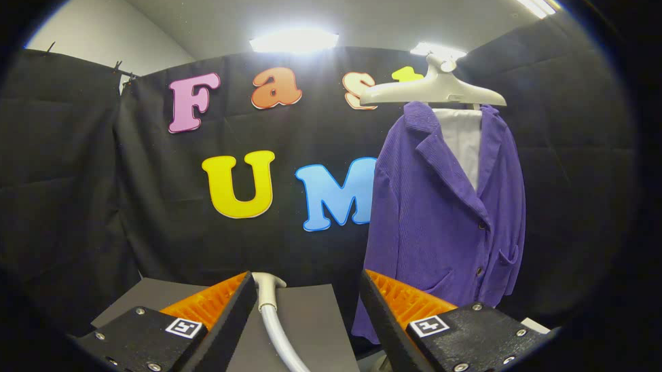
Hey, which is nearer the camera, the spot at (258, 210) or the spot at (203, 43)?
The spot at (258, 210), it seems.

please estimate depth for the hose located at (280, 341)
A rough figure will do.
Close to 24 cm.

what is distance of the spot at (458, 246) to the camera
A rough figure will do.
It's about 39 cm away.

